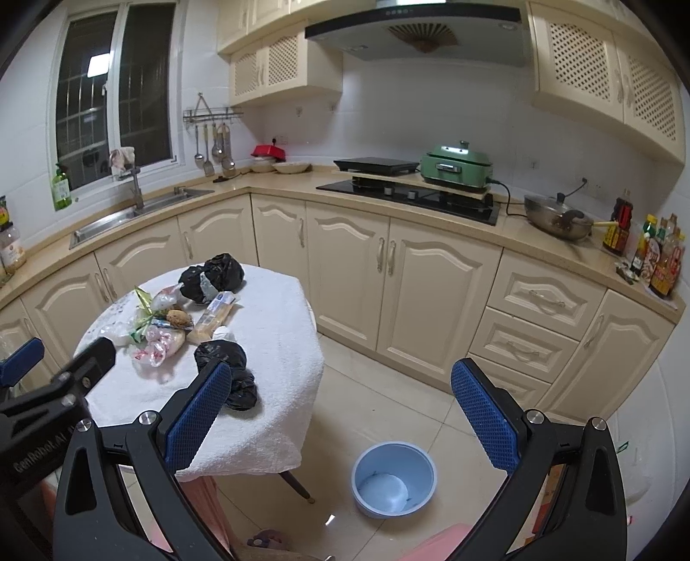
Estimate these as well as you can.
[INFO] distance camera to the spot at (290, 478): 57.1 centimetres
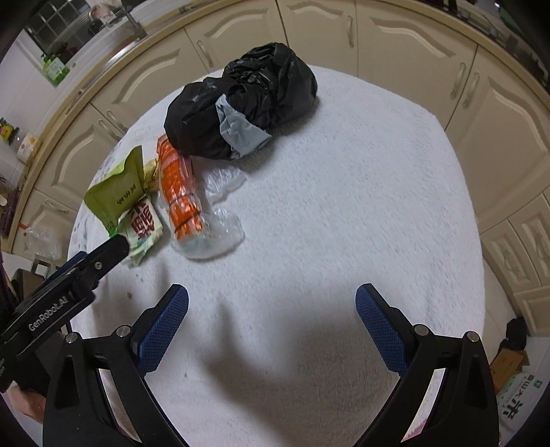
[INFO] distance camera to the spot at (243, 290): 15.3 centimetres
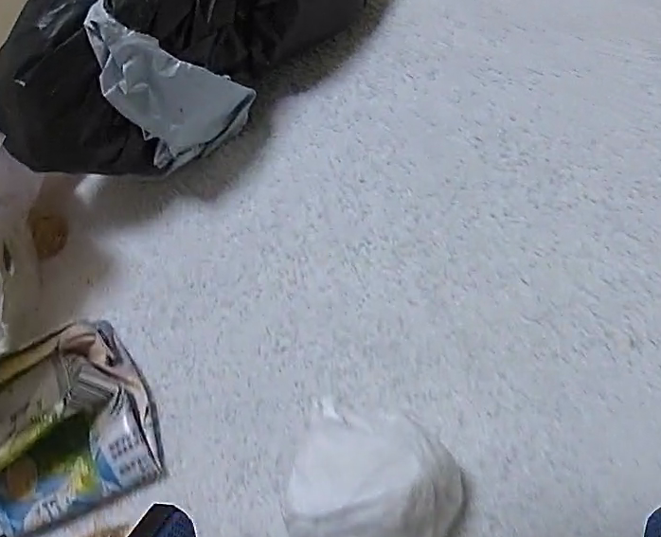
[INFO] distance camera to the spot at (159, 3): 15.5 centimetres
